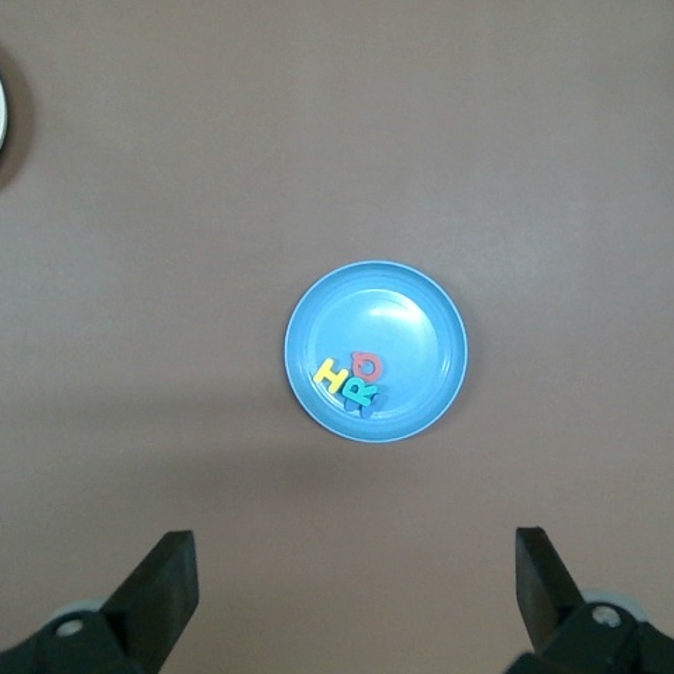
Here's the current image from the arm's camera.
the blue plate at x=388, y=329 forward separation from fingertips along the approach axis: 44.6 cm.
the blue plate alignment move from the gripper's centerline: 0.9 cm to the right; 1.9 cm up.
